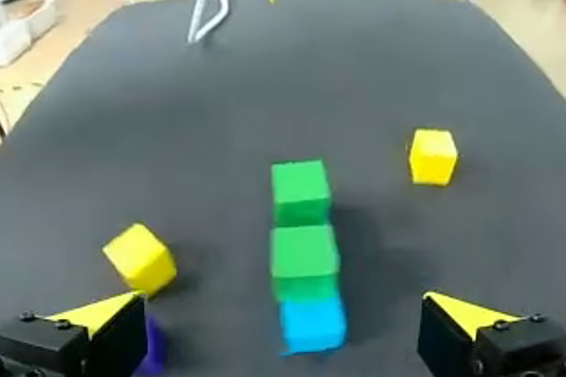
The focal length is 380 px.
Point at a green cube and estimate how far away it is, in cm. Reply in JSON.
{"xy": [303, 197], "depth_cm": 20.9}
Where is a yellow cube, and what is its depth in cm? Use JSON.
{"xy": [137, 255], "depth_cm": 21.4}
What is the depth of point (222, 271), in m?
0.240
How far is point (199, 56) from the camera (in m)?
0.453
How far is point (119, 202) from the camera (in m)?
0.283
